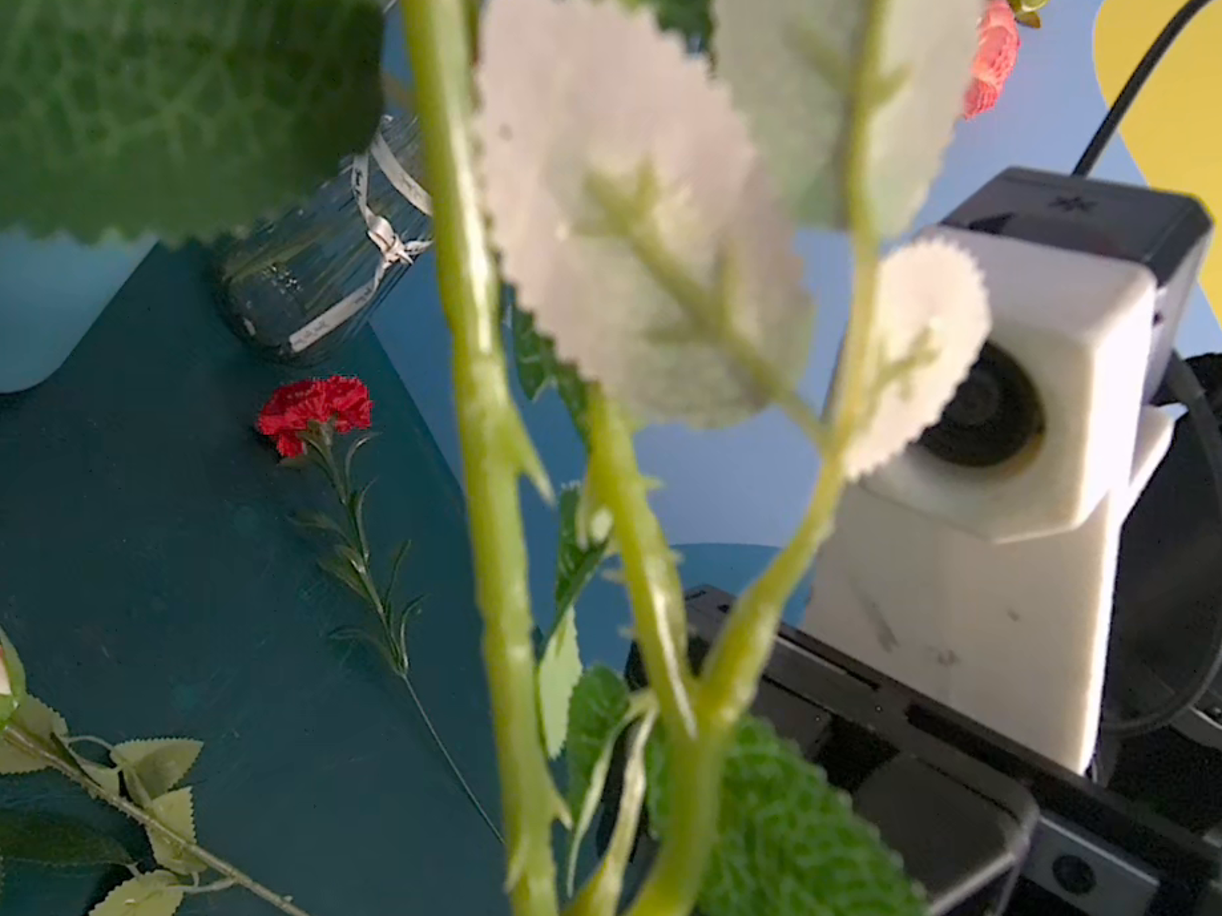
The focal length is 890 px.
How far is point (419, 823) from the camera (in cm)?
51.0
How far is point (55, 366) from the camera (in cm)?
42.2
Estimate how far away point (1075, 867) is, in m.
0.146
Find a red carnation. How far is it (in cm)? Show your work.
Position in the image: (333, 403)
Opposite edges: (260, 433), (366, 390)
Span in the image = √((366 − 260)² + (433 − 390)²) = 114 px
Real span ≈ 6.7 cm
Depth = focal length × real span / span in the image = 890 × 6.7 / 114 = 52.3 cm
